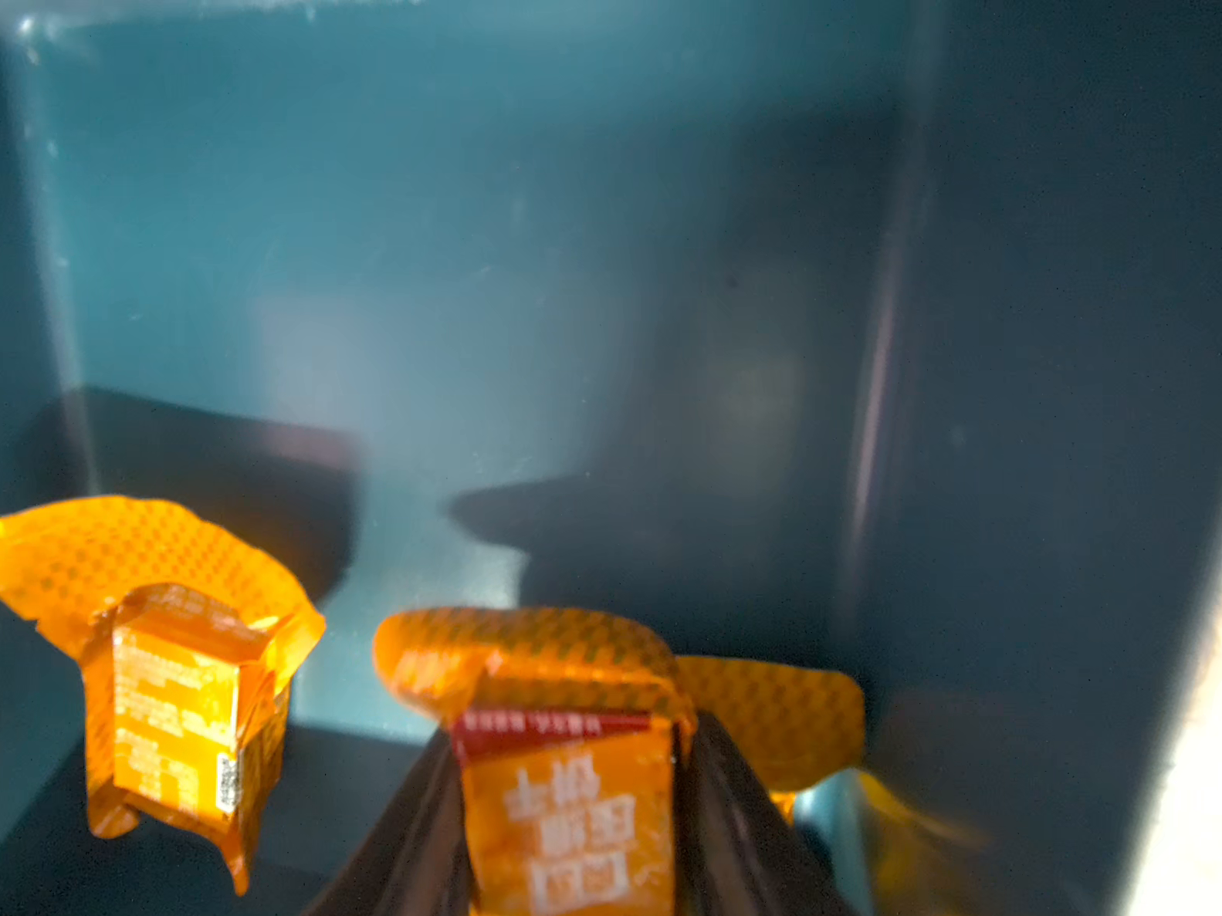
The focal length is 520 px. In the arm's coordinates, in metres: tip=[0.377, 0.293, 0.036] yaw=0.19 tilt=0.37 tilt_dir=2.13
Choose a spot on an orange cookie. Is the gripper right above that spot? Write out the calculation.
Orange cookie: at (563, 819)
Where the gripper would land: (576, 751)
Gap right in the image ≈ 0.001 m
Gap up in the image ≈ 0.003 m
Image right, in the arm's axes = (cos(yaw), sin(yaw)) = (cos(0.19), sin(0.19)) = (0.982, 0.189)
Image up, in the arm's axes = (-sin(yaw), cos(yaw)) = (-0.189, 0.982)
Move = gap right × image right + gap up × image up = 0.001 × (0.982, 0.189) + 0.003 × (-0.189, 0.982) = (0.000, 0.003) m
New position = tip + move = (0.377, 0.293) + (0.000, 0.003) = (0.377, 0.296) m
Distance to move = √(0.000² + 0.003²) = 0.003 m
Lined up (within 0.02 m)? 0.003 < 0.02, so yes
